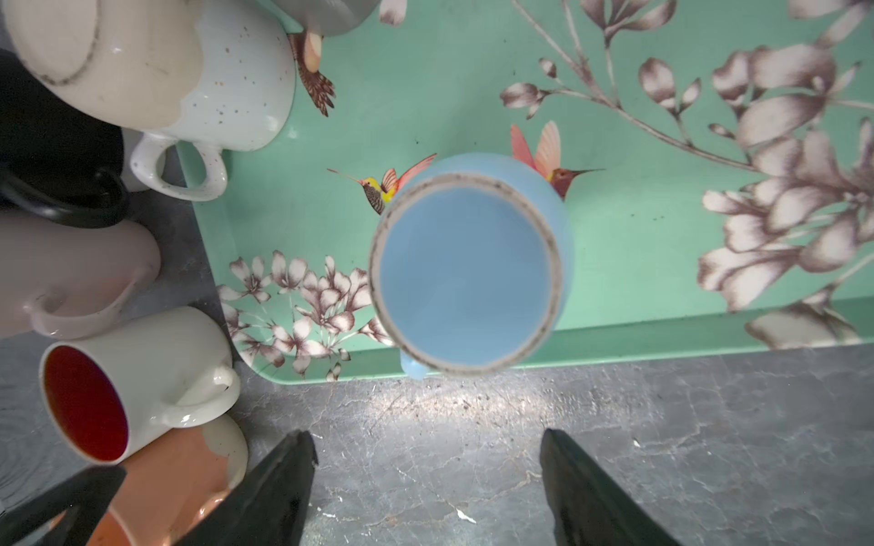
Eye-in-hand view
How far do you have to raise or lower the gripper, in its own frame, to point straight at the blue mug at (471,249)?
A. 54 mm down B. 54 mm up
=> B.
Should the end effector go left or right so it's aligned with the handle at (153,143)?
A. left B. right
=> A.
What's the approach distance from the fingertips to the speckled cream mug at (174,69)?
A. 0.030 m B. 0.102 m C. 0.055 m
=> B.
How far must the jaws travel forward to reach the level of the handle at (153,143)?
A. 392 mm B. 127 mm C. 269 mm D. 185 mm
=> B.
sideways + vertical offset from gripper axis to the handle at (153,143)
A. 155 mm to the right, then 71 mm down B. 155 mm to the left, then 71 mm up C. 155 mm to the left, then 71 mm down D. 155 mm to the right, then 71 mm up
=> B.
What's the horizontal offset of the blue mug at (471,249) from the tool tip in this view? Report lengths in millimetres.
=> 14 mm to the right
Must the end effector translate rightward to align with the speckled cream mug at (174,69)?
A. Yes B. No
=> B.
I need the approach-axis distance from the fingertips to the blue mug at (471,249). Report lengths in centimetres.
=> 1.9 cm
